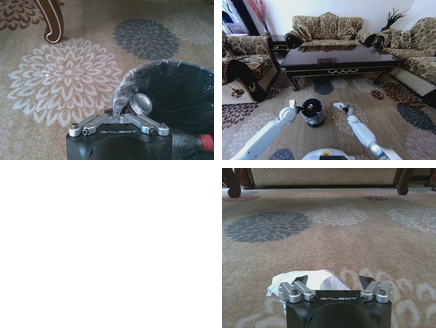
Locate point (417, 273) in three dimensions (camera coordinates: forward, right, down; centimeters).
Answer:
(32.0, 22.2, 6.2)

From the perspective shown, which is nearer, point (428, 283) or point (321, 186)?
point (428, 283)

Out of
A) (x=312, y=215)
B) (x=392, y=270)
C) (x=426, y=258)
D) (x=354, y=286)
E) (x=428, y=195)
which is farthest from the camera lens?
(x=428, y=195)

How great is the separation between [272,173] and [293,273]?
154.1 centimetres

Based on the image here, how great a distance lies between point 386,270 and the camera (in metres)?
0.332

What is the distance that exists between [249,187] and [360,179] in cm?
128.7

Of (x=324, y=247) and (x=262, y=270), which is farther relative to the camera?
(x=324, y=247)

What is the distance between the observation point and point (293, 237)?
1.595 feet

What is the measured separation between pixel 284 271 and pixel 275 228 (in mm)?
295

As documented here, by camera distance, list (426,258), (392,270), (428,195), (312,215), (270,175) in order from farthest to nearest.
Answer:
(270,175) → (428,195) → (312,215) → (426,258) → (392,270)

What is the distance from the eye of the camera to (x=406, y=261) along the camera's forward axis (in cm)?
36.2

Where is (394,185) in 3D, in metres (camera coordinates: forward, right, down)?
(1.622, 0.842, -0.791)

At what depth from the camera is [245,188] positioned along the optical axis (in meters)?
1.469

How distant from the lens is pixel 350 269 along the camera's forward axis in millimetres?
335

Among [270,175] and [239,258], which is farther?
[270,175]

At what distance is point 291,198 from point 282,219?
0.516 meters

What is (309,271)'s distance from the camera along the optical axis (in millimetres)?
305

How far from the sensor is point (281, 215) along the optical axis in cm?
69.7

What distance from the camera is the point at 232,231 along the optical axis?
533 millimetres

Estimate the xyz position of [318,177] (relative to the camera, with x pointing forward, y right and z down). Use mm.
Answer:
(1495, -94, -822)

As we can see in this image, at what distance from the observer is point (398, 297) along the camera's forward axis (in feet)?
0.861

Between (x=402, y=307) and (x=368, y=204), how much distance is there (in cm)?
80.4

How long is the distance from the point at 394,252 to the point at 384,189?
4.679 feet
